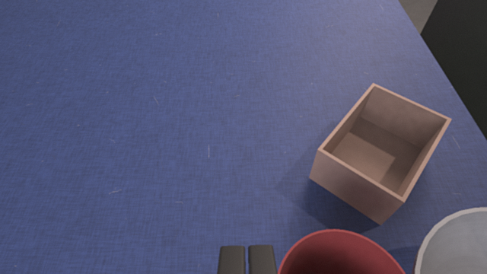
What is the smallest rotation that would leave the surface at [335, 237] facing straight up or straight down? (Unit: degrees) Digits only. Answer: 88
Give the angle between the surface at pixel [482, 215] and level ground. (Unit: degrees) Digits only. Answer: 78
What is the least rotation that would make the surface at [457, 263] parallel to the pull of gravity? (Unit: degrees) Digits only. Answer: 52
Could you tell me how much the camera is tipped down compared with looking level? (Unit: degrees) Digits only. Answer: 54
